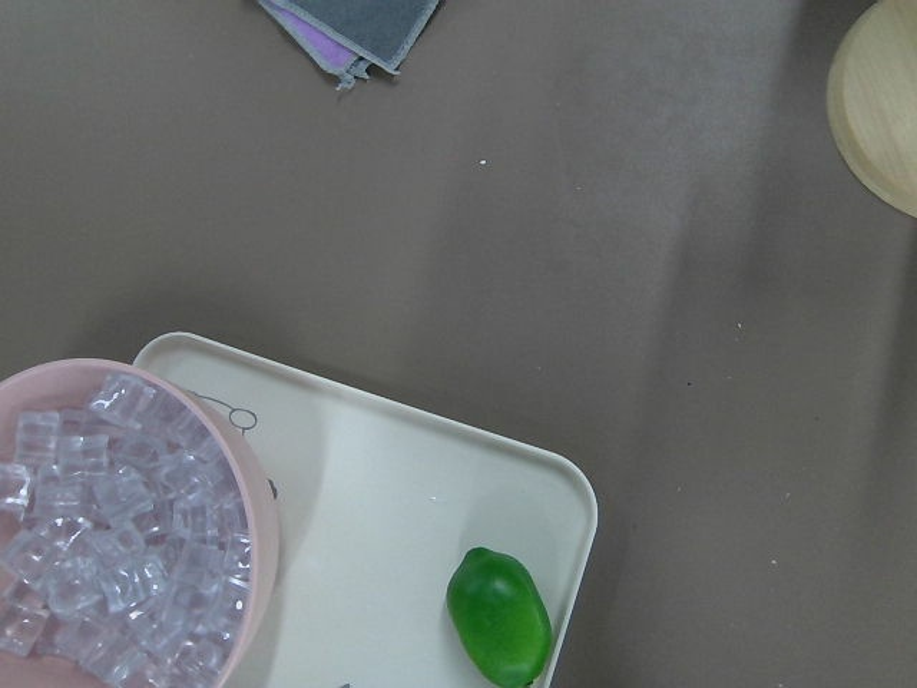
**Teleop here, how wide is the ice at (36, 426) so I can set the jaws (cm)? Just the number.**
2.2

